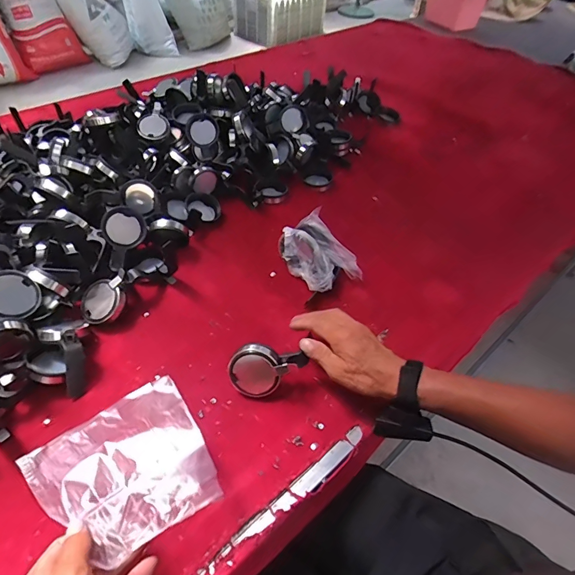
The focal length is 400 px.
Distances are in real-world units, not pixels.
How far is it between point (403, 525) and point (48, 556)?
0.412 metres

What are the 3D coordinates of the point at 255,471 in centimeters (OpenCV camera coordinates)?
(-3.9, 22.3, 49.1)

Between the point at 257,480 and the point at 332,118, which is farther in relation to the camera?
the point at 332,118

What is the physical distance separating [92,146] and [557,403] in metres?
1.001

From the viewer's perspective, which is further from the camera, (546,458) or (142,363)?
(142,363)

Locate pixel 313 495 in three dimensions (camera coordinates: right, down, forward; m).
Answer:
(0.030, 0.242, 0.471)

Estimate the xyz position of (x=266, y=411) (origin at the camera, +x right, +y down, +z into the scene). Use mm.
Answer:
(-29, 168, 548)

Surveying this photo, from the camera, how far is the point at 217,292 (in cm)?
70.6

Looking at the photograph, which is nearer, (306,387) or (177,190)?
(306,387)

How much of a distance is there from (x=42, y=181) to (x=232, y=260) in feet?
1.134

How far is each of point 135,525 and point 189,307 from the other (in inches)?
13.96

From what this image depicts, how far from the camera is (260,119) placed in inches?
39.19

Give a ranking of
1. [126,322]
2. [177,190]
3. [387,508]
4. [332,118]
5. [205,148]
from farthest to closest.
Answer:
[332,118] → [205,148] → [177,190] → [126,322] → [387,508]

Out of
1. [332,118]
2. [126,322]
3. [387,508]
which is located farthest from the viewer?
[332,118]

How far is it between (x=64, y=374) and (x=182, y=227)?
1.027 feet

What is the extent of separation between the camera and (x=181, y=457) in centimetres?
41.8

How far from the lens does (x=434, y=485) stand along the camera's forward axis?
1216mm

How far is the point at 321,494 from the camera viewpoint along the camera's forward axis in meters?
0.476

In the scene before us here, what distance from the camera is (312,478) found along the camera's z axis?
1.596 feet

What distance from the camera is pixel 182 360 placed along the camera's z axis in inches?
23.55

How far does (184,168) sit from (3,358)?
0.506m

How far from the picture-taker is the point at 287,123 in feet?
3.642

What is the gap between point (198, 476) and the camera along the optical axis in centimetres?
40.8
